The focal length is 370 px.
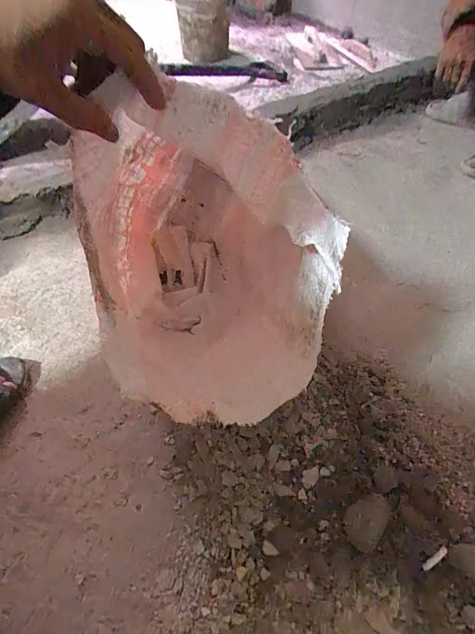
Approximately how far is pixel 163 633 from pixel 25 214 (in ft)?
2.59

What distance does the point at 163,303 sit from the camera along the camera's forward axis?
2.170ft

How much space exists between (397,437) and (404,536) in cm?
11.8

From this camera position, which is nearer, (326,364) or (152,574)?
(152,574)

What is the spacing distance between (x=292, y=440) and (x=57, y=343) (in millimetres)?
424

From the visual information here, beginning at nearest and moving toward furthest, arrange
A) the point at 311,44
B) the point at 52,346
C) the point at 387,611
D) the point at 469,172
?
1. the point at 387,611
2. the point at 52,346
3. the point at 469,172
4. the point at 311,44

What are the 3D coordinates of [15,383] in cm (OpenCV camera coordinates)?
(-34.0, 10.2, 57.5)

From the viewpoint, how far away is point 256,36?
168.8cm

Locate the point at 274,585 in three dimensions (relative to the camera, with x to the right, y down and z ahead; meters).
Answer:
(0.041, 0.299, 0.414)

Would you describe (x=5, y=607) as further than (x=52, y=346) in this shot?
No

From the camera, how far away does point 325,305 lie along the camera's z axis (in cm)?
42.9

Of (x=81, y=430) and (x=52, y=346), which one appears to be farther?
(x=52, y=346)

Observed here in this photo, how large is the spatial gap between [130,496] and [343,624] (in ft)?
0.96

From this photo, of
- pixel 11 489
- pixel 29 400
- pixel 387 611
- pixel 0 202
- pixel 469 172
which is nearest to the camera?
pixel 387 611

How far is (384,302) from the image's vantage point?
0.74m

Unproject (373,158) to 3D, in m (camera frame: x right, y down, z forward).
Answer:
(0.364, -0.423, 1.005)

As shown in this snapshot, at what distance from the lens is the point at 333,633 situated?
405mm

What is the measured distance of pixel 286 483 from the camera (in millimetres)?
476

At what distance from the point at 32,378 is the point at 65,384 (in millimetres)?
54

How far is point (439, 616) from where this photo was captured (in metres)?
0.41

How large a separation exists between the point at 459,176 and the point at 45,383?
1033mm

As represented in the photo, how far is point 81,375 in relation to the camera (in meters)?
0.60

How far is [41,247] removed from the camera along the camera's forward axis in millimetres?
787
